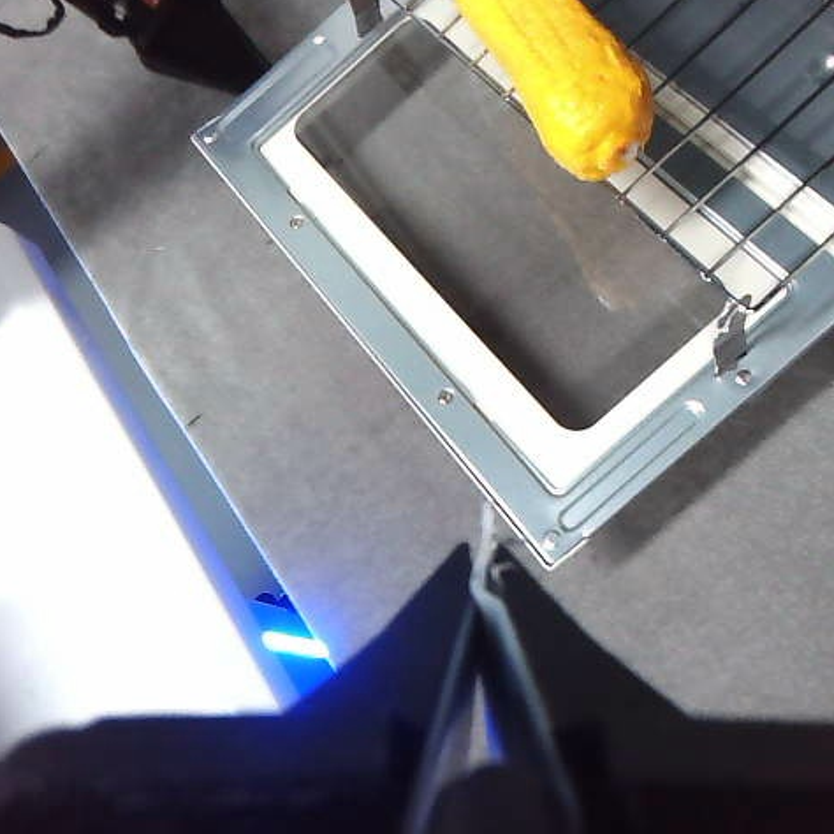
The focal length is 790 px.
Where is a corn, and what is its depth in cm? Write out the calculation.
Pixel: (581, 85)
Edge pixels: (518, 90), (610, 33)
Size in the image = sqrt((610 - 518)^2 + (90 - 33)^2) = 108 px
Real size ≈ 3.6 cm
Depth = focal length * real size / size in the image = 790 * 3.6 / 108 = 26.3 cm
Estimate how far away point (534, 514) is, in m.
0.311
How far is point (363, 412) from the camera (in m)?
0.387
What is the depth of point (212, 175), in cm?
45.1
